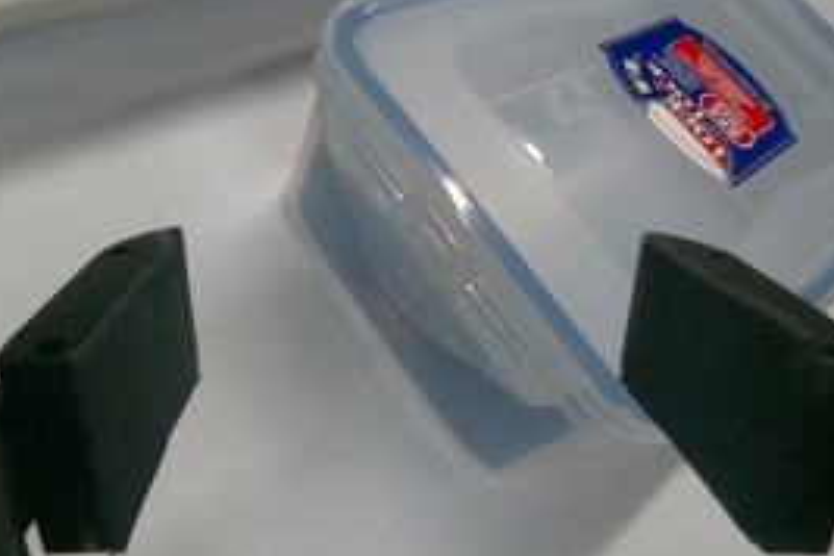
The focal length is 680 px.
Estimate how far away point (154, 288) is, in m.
0.09
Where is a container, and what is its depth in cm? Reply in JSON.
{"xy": [601, 95], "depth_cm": 16.7}
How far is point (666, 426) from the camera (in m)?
0.10
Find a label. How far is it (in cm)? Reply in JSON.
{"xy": [707, 107], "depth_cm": 17.8}
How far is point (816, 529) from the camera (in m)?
0.08
